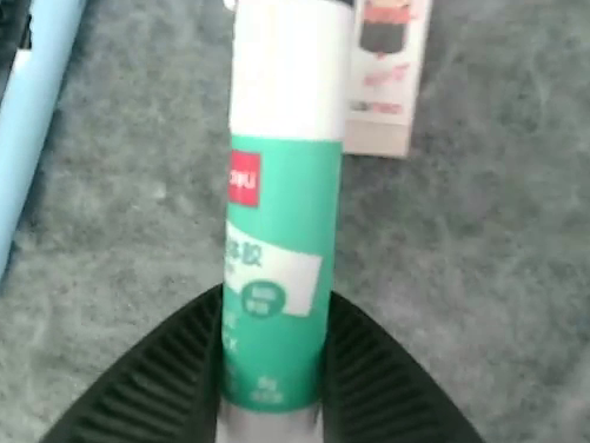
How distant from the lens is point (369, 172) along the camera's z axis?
13.8cm

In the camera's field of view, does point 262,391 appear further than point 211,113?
No

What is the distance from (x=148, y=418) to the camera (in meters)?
0.086

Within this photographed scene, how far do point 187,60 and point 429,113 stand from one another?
63 millimetres

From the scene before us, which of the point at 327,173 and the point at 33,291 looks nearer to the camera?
the point at 327,173

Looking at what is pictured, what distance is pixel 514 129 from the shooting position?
0.133m

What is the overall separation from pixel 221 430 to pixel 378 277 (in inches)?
2.22

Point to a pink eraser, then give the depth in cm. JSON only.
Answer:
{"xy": [389, 40], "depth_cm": 11.7}

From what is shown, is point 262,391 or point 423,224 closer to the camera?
point 262,391

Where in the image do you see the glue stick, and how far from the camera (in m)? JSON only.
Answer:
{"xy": [282, 202], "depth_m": 0.098}

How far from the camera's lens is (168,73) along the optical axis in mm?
136

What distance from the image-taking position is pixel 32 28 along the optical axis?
0.127 meters

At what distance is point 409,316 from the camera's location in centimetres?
14.5

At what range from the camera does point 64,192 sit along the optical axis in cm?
14.6

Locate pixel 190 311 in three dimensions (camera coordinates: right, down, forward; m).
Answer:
(-0.022, 0.019, 0.112)

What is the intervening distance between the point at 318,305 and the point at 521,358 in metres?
0.072

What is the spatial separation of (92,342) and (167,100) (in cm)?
7.2

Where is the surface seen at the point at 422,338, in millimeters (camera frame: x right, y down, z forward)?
(35, 32, 146)

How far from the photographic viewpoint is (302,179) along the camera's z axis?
98 mm
